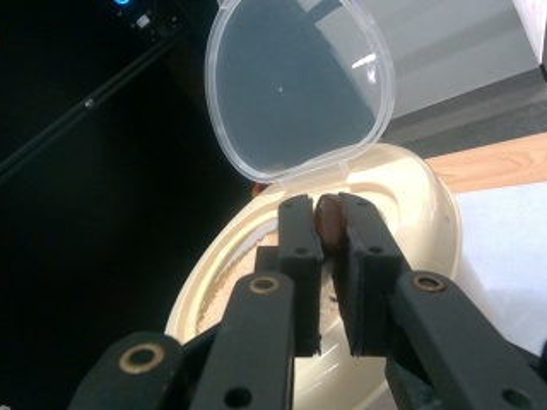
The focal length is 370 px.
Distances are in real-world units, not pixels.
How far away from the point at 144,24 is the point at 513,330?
140.2 centimetres

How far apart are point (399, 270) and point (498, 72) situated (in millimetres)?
1923

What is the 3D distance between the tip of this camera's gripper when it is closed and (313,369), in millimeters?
68

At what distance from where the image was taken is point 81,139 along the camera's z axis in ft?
3.723

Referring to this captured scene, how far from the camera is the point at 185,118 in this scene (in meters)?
1.376

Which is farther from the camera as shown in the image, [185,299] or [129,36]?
[129,36]

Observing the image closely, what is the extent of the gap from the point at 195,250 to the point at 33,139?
23.61 inches

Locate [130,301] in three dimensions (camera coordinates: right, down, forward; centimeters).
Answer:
(-45.2, 30.7, 119.9)

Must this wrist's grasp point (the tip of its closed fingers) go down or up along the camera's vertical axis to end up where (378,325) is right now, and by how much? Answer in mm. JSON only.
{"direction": "down", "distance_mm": 20}

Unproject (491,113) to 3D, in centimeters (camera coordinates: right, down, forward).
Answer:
(96.2, -40.4, 158.9)

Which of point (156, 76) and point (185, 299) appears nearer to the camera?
point (185, 299)

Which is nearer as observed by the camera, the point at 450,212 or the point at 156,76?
the point at 450,212

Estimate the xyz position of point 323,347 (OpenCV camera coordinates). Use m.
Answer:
(0.020, 0.057, 0.148)

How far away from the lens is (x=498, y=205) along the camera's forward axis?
334mm

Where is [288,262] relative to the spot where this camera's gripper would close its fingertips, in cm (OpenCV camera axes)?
(-1.1, 0.6, -3.3)

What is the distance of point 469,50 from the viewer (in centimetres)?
158.9

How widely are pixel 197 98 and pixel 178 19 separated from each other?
0.277 m

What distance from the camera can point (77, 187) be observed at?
1.124 meters

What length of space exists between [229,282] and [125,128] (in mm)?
1100

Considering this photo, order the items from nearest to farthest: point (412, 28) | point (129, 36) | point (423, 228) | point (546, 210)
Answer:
point (423, 228), point (546, 210), point (129, 36), point (412, 28)

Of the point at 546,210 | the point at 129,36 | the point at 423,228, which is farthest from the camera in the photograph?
the point at 129,36

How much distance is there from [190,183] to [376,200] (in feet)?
3.985

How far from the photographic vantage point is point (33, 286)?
41.04 inches

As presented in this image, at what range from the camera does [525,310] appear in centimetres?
25.3

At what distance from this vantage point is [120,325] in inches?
46.27

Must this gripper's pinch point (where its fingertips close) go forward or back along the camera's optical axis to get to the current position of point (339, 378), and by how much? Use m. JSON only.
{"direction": "forward", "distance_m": 0.031}

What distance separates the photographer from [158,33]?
51.87 inches
